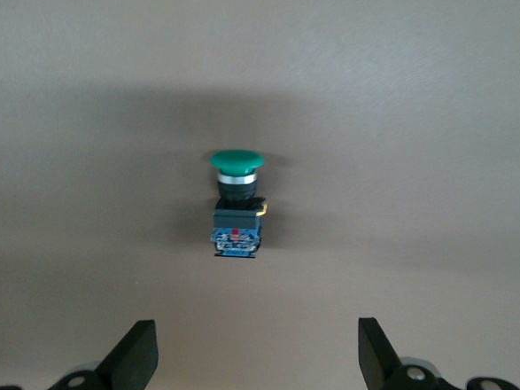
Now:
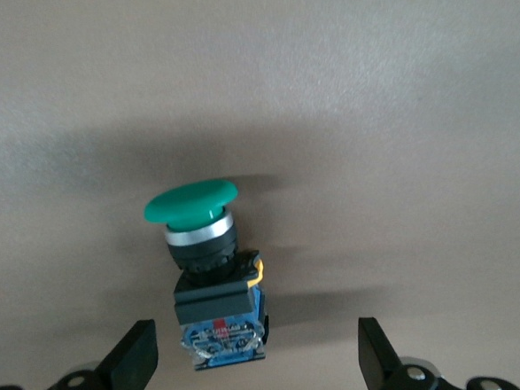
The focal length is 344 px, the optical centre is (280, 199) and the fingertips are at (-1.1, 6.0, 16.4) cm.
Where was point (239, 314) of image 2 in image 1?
[247, 229]
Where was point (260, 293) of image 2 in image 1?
[260, 223]
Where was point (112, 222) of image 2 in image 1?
[183, 159]
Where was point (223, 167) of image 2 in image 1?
[257, 143]
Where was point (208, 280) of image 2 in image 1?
[235, 206]
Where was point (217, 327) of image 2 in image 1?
[233, 233]
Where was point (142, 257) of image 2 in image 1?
[195, 185]
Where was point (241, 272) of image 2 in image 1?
[254, 207]
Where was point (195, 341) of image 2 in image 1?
[218, 238]
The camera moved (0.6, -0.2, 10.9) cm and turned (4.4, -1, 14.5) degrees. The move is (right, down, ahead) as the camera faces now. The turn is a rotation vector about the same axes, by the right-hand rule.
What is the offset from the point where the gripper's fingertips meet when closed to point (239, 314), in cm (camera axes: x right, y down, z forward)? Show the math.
Match in image 1: (247, 229)
Lens distortion: small
With the camera's turn undone = (247, 229) rotated by (-4.4, 1, -14.5) degrees = (265, 262)
Shift in y = 262 - 314 = -52 px
Pixels from centre = 262 - 199 = 63 px
Depth = (focal length * move down - pixels from centre * move ahead) / shift = (344 * (-0.2) - 63 * 10.9) / (-52) = (-68.8 - 686.7) / (-52) = -755.5 / (-52) = 14.5 cm
Right of the camera = (x - centre x) * depth / focal length = (239 - 280) * 14.5 / 344 = -1.7 cm
Down from the camera = (y - centre y) * depth / focal length = (314 - 199) * 14.5 / 344 = 4.8 cm
From the fingertips = (right, down, depth) - fingertips = (-1.7, 4.8, 14.5) - (-1.1, 6.0, 16.4) = (-0.6, -1.2, -1.9) cm
Would closing now pinch that exact spot? maybe
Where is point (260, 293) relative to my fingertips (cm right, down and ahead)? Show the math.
Match in image 1: (260, 223)
Lens distortion: small
With the camera's turn undone = (260, 223) rotated by (-4.4, 1, -14.5) degrees = (276, 253)
Shift in y = 253 - 293 = -40 px
Pixels from centre = 253 - 199 = 54 px
Depth = (focal length * move down - pixels from centre * move ahead) / shift = (344 * (-0.2) - 54 * 10.9) / (-40) = (-68.8 - 588.6) / (-40) = -657.4 / (-40) = 16.4 cm
Right of the camera = (x - centre x) * depth / focal length = (260 - 280) * 16.4 / 344 = -1.0 cm
Down from the camera = (y - centre y) * depth / focal length = (293 - 199) * 16.4 / 344 = 4.5 cm
From the fingertips = (right, down, depth) - fingertips = (-1.0, 4.5, 16.4) - (-1.1, 6.0, 16.4) = (0.1, -1.5, 0.0) cm
Would closing now pinch that exact spot? maybe
